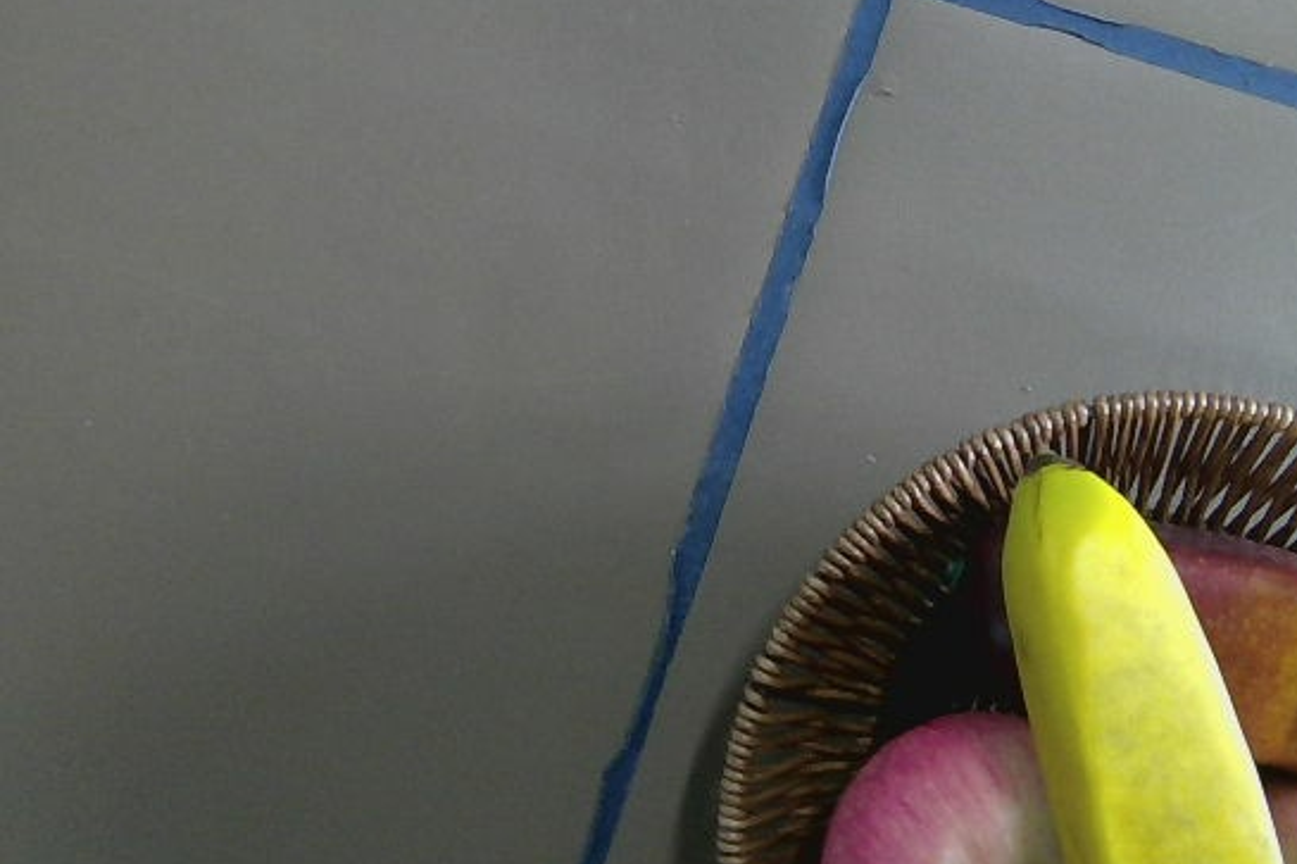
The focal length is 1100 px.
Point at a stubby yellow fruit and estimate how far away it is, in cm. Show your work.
Location: (1160, 812)
Edge pixels: (1038, 747), (1229, 698)
Size in the image = √((1229 − 1038)² + (747 − 698)²) = 197 px
Physical size ≈ 4.0 cm
Distance = focal length × physical size ÷ size in the image = 1100 × 4.0 ÷ 197 = 22.3 cm
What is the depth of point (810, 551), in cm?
32.9
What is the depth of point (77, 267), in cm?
33.9
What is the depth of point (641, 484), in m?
0.331
